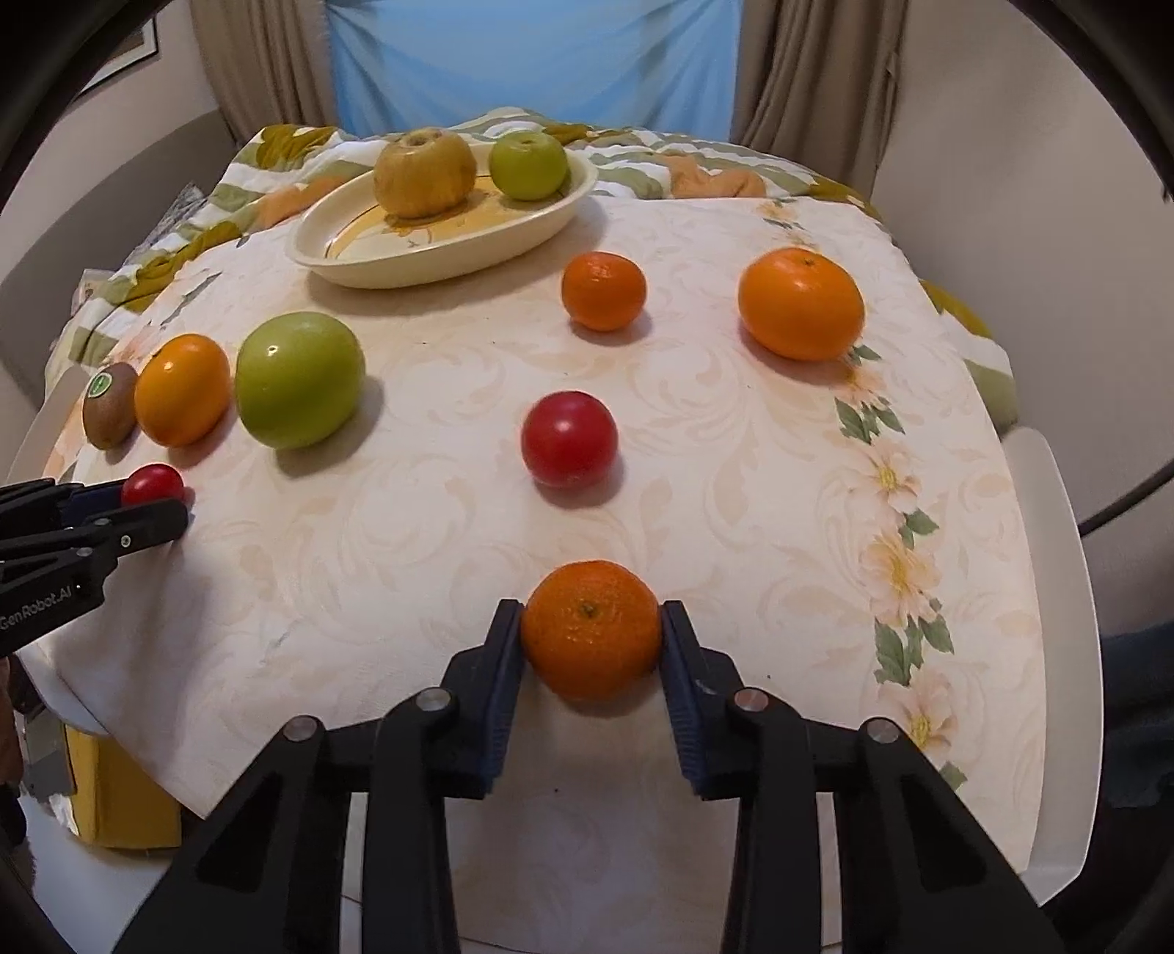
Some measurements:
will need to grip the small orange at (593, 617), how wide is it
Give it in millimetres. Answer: The small orange at (593, 617): about 34 mm.
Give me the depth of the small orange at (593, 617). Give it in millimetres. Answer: Approximately 102 mm.
